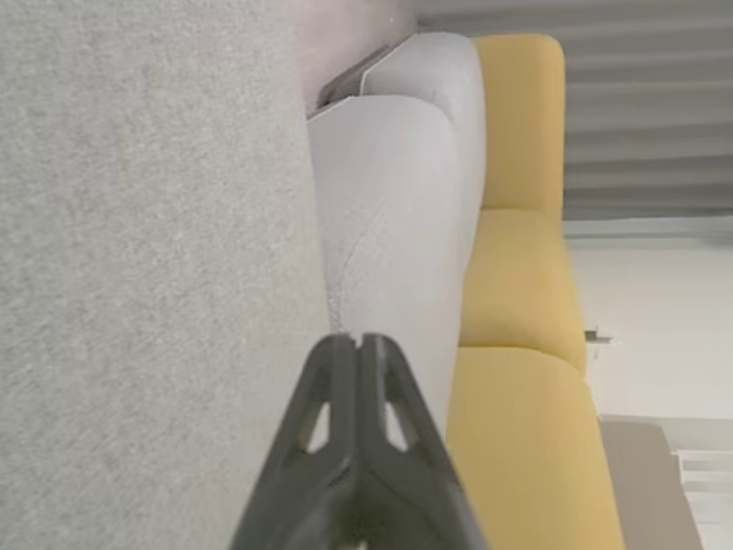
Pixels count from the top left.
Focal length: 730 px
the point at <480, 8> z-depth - 3.52 m
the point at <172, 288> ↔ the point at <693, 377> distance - 2.28 m
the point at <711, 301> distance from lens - 2.73 m
